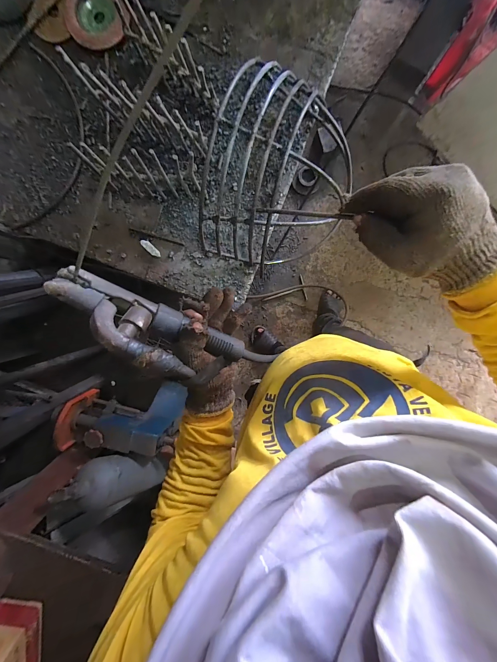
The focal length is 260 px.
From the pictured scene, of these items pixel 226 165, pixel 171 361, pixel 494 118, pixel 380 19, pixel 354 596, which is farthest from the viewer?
pixel 380 19

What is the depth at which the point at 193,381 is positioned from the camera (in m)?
0.314

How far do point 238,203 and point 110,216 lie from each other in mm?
197

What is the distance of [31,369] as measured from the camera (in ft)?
3.027

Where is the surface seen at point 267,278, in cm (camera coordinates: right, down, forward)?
(9.2, -25.5, 126.6)

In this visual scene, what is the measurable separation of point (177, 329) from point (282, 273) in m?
1.025

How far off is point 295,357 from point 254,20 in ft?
1.574

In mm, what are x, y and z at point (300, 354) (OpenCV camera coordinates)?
(76, 34, 380)

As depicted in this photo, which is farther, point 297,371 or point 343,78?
point 343,78

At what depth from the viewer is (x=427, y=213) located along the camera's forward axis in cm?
20.9

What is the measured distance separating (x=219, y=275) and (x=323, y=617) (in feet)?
1.199

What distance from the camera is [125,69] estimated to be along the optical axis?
375 mm

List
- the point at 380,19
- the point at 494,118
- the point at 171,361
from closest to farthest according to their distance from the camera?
1. the point at 171,361
2. the point at 494,118
3. the point at 380,19

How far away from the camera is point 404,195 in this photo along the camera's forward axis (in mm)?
214

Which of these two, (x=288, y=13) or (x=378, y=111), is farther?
(x=378, y=111)

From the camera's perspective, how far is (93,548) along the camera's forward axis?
3.464ft

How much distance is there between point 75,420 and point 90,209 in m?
0.849

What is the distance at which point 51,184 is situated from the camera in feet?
1.305

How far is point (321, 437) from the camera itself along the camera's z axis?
0.597 feet

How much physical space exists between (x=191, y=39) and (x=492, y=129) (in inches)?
48.40

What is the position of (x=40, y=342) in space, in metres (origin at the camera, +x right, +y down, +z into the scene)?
(-1.031, 0.059, 1.302)

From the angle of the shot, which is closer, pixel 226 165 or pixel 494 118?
pixel 226 165

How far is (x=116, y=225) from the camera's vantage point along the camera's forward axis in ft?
1.323
